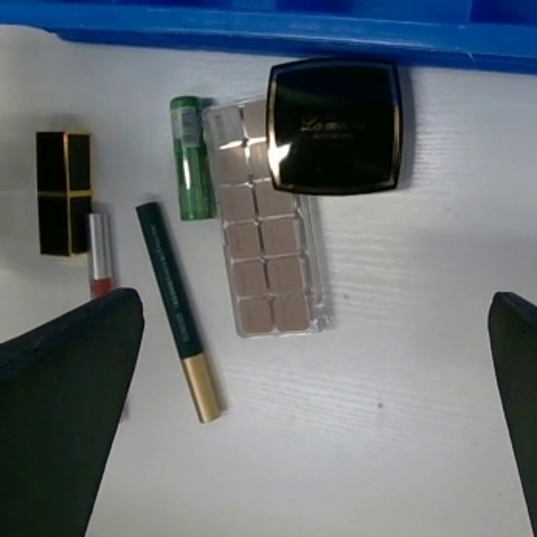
1. Robot, is the black square compact @ (x=334, y=107) under 10 inches from your finger tips?
yep
